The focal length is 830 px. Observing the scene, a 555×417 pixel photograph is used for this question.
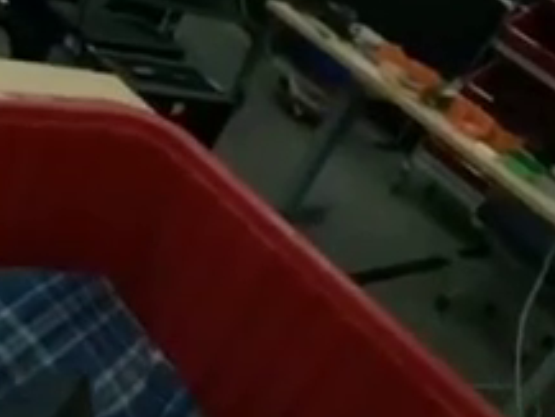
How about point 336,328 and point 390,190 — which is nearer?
point 336,328

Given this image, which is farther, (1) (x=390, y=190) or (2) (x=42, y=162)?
(1) (x=390, y=190)

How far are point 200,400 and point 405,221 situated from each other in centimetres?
352.9

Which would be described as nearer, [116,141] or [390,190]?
[116,141]

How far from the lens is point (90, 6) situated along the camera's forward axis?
284.8 centimetres

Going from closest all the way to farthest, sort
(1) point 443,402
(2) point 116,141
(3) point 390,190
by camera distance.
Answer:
1. (1) point 443,402
2. (2) point 116,141
3. (3) point 390,190

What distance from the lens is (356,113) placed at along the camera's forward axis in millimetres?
3088

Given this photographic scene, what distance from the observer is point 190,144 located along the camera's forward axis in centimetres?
56.0

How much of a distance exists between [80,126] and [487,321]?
124.42 inches

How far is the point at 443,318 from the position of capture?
10.802 feet

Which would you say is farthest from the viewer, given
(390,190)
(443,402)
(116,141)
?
(390,190)

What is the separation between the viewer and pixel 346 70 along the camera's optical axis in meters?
2.72

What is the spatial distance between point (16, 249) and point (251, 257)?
0.495 feet

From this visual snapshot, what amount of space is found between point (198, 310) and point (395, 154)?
4335 millimetres

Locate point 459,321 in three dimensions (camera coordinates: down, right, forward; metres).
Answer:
(0.457, 0.731, 3.334)

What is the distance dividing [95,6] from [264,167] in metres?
1.05

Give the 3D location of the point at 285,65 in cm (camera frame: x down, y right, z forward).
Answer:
(-80.8, 4.1, 479.3)

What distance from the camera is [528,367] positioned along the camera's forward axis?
289.9cm

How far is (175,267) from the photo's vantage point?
0.55 m

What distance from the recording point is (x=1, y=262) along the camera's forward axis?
521 mm

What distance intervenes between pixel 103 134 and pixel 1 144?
0.07 metres

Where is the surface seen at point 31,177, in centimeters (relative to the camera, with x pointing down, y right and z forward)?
(-1.8, -15.0, 50.4)

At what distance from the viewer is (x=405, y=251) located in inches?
145.19
